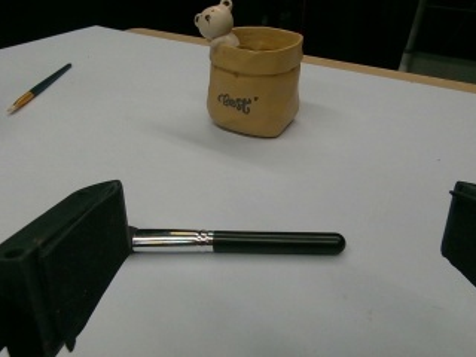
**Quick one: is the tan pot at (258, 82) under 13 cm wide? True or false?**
True

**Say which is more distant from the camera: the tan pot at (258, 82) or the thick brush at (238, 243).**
I think the tan pot.

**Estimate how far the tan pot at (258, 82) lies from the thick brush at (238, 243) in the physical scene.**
Roughly 5.3 in in a straight line.

